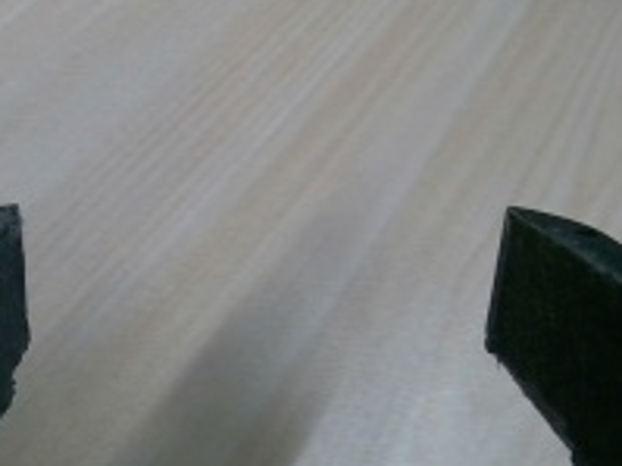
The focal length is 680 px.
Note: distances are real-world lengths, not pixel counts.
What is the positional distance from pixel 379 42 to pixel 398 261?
0.064 m

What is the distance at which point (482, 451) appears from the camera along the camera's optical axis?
0.472ft

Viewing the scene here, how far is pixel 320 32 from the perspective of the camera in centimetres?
17.7

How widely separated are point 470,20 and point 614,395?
14.5 cm

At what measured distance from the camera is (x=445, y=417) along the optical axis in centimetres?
14.4

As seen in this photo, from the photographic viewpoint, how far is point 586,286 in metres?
0.087

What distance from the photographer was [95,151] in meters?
0.136

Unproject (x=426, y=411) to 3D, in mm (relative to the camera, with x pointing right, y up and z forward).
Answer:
(22, -36, 142)

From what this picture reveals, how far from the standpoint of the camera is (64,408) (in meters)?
0.113

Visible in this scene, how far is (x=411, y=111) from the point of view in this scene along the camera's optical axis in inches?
6.99

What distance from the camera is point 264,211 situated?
0.147m

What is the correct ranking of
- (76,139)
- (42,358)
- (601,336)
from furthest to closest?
(76,139)
(42,358)
(601,336)

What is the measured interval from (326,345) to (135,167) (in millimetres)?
53

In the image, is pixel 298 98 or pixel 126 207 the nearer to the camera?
pixel 126 207

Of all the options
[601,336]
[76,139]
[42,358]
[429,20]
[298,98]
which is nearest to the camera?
[601,336]

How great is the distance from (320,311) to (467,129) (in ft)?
0.230

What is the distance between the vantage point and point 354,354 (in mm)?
141

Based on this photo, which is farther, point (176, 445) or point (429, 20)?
point (429, 20)

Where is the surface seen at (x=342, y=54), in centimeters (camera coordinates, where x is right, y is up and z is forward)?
(0.8, 4.6, 17.7)

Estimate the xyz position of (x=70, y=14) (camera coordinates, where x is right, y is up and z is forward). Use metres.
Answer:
(-0.055, 0.050, 0.148)

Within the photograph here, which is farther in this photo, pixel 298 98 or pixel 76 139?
pixel 298 98

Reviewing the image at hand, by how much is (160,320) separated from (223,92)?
58mm

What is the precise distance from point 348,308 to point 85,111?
69 mm
